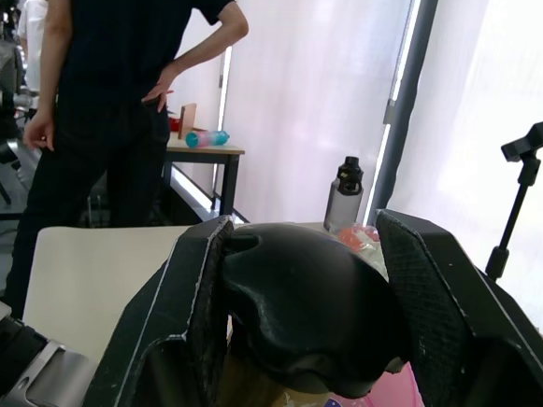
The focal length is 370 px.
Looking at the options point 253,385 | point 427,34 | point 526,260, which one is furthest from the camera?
point 427,34

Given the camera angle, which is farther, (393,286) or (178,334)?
(393,286)

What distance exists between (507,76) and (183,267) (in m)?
0.99

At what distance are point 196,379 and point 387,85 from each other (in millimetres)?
1207

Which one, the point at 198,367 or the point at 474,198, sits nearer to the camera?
the point at 198,367

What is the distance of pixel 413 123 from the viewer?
105.7 cm

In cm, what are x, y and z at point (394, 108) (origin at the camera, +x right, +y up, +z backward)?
(36.5, 28.2, -109.2)

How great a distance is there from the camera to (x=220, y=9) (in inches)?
47.64

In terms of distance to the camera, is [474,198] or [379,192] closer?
[474,198]

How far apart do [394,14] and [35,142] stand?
1.20 meters

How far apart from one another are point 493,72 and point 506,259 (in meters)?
0.51

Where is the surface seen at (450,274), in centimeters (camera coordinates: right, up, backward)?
(3.2, -1.3, -6.6)

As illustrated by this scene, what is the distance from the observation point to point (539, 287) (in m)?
0.76

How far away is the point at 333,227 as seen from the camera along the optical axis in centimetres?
98.1

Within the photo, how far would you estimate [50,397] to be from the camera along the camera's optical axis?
0.28 meters

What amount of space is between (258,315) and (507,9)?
105.3 centimetres

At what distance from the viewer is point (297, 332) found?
6.6 cm

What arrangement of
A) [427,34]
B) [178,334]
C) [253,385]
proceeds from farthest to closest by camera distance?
1. [427,34]
2. [253,385]
3. [178,334]

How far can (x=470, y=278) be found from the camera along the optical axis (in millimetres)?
65

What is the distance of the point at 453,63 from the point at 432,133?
182 millimetres

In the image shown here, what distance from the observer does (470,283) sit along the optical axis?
64mm

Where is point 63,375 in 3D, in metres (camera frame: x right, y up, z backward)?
(-0.172, -0.142, -0.298)

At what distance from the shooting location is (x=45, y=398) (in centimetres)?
28.3
